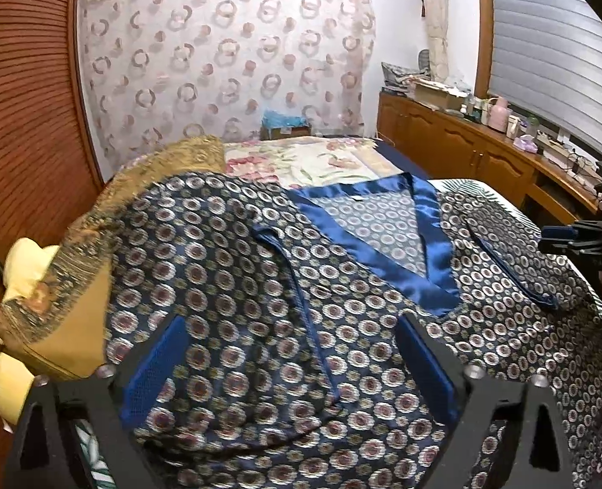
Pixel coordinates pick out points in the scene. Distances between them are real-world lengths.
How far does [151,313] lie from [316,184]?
88.9 cm

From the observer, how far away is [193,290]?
0.535 feet

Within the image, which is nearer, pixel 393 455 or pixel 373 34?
pixel 393 455

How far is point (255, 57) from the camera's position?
5.289 feet

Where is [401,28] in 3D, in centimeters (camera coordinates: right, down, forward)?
(90.6, -187.8, 162.8)

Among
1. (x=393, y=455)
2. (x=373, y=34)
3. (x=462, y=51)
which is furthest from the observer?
(x=373, y=34)

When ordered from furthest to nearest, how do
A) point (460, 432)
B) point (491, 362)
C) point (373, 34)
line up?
point (373, 34) > point (491, 362) > point (460, 432)

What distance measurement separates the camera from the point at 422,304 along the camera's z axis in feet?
0.721

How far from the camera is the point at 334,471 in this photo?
0.383ft

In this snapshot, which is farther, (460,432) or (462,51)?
(462,51)

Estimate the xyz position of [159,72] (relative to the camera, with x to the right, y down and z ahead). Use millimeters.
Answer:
(-1030, -1282, 1467)

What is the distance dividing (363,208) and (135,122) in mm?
2074

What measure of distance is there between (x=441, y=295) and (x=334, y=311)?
0.360 feet

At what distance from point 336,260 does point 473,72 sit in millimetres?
2103

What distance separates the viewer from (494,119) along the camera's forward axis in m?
1.220

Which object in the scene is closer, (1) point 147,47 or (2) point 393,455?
(2) point 393,455

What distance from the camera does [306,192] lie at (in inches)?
14.19

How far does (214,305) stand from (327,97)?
2139mm

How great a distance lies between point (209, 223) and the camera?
21.6 centimetres

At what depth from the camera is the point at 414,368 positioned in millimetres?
84

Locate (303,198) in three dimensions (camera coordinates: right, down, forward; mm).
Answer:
(4, -56, 321)

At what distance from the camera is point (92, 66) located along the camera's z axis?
1.214 meters

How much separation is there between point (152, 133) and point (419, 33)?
247.9 centimetres
